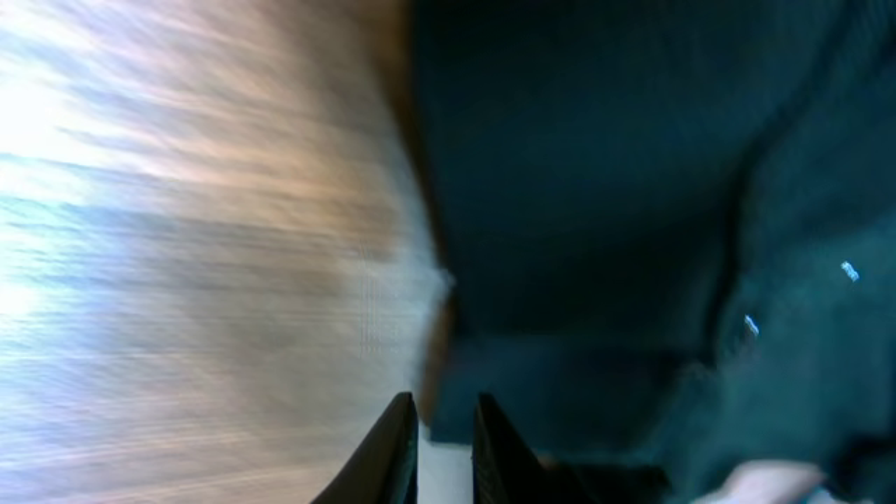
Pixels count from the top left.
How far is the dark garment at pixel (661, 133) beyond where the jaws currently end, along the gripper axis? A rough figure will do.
3 cm ahead.
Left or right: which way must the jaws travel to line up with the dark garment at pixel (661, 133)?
right
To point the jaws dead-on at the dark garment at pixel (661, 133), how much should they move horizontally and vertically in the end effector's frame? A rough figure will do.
It's 5 cm to the right and 5 cm up.
